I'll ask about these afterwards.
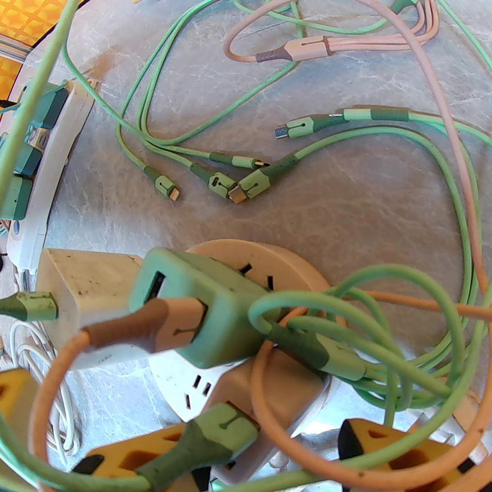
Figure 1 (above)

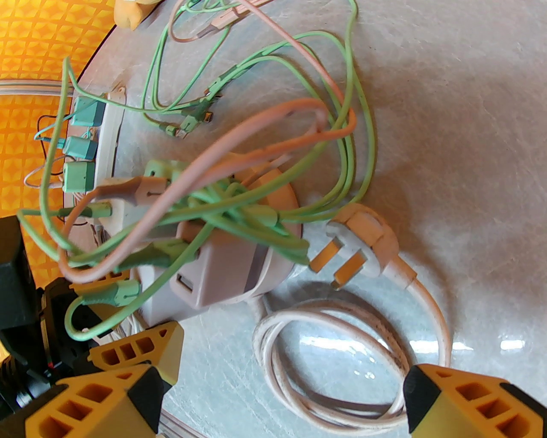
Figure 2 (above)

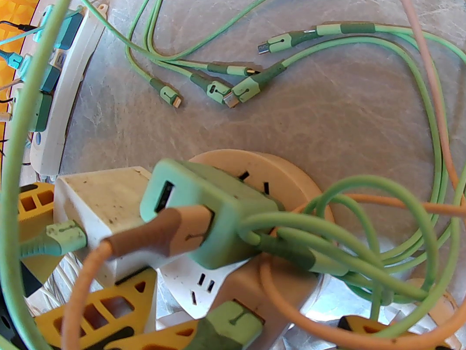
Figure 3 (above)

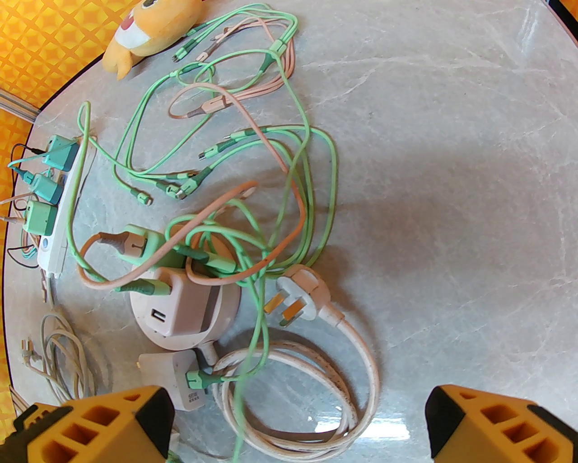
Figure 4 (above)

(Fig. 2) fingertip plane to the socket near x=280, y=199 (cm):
9.8
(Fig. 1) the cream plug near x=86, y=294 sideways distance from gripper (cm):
left by 6.6
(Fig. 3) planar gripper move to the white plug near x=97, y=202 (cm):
left by 7.0, then up by 2.8
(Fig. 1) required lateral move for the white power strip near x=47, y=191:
left
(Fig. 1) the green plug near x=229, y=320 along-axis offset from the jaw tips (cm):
1.1
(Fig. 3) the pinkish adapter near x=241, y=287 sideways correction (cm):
left by 1.0
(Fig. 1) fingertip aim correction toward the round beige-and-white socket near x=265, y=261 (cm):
left by 0.2, then up by 2.2
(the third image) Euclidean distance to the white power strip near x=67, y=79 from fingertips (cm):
29.1
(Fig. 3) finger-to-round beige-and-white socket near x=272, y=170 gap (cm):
6.7
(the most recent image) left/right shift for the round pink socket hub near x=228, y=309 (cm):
left by 4.8
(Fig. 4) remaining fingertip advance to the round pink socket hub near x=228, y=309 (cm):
11.7
